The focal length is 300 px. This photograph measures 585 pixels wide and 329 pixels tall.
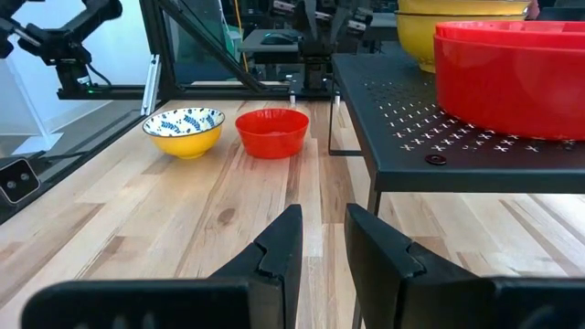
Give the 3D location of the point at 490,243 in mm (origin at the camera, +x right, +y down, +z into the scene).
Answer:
(200, 81, 303)

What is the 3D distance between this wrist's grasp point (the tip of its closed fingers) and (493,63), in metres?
0.116

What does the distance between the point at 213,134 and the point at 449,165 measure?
1.223 ft

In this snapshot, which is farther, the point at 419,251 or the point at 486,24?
the point at 486,24

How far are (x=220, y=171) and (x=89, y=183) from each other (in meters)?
0.180

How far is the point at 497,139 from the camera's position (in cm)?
15.7

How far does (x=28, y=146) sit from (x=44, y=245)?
2860 millimetres

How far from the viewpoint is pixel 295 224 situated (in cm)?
8.6

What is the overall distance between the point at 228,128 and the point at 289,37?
0.840 m

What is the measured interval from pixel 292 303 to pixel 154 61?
0.762m

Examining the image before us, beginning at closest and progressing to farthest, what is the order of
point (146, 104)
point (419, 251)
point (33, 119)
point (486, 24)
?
point (419, 251) → point (486, 24) → point (146, 104) → point (33, 119)

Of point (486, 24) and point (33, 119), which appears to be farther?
point (33, 119)

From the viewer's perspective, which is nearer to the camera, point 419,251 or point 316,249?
point 419,251

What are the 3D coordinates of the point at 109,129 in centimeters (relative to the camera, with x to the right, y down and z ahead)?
(-36.7, -7.1, 57.7)

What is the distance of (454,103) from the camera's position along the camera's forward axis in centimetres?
17.9

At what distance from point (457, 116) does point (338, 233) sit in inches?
7.23

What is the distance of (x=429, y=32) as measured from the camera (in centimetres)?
26.5

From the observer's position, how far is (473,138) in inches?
6.26

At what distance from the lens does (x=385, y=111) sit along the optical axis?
0.655 ft

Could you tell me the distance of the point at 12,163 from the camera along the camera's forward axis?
34.9cm

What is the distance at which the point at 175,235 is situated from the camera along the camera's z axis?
0.320 metres

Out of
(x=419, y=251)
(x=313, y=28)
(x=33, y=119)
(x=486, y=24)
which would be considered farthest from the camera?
(x=33, y=119)

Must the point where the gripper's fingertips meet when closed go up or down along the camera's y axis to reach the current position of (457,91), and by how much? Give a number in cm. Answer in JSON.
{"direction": "up", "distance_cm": 6.1}

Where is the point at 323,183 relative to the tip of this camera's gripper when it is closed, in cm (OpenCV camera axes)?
(2.6, 0.6, 30.1)

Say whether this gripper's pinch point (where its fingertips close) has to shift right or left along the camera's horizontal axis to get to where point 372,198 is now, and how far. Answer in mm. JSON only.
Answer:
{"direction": "right", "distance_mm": 26}

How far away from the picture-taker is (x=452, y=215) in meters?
0.342

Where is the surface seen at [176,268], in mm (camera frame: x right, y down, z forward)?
(-114, 98, 280)
